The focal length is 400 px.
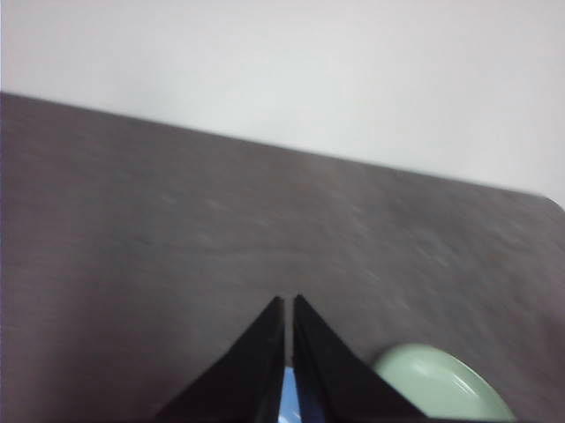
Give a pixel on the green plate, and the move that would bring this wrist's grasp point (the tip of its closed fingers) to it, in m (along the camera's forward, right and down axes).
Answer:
(439, 384), offset (0.385, 0.188, 0.189)

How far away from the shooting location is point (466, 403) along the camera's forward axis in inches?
19.69

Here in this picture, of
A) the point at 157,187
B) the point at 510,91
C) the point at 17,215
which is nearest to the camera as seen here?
the point at 17,215

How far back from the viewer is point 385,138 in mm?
847

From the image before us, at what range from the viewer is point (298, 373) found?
108 mm

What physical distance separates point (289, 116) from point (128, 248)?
1.315 feet

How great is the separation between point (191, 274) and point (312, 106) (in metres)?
0.41

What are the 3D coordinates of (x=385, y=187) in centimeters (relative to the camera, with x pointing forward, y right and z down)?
(84.6, 20.3, -5.2)

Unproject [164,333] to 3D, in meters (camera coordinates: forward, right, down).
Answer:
(0.433, -0.134, 0.132)

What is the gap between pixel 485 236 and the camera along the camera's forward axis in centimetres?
83.7

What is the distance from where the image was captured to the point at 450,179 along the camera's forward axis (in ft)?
3.23

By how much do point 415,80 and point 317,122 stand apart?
200mm

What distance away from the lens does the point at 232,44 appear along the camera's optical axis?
645 millimetres

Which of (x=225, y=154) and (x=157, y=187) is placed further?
(x=225, y=154)

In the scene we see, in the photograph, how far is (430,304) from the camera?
2.040 feet

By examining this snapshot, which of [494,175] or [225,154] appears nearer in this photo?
[225,154]

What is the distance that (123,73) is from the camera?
64.2cm

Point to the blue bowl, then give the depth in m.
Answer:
[289,397], 0.412 m

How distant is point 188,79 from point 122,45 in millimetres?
109
